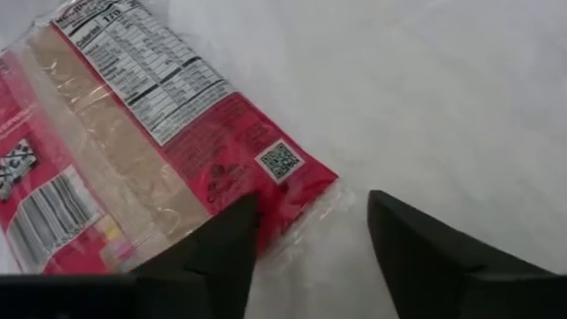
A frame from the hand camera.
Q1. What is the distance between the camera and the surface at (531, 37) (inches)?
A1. I'd estimate 5.2 inches.

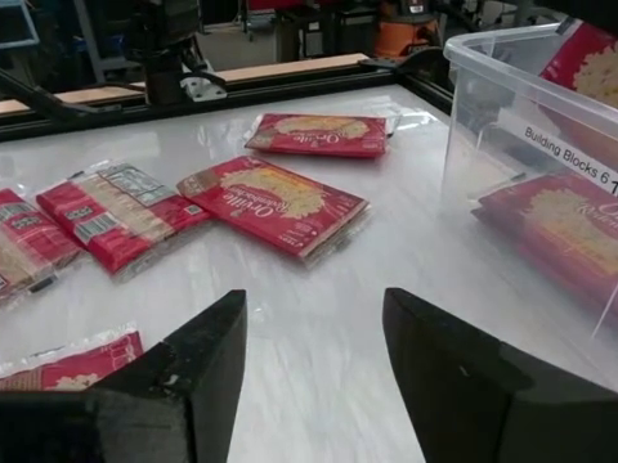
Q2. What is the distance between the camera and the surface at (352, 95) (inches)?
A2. I'd estimate 24.3 inches.

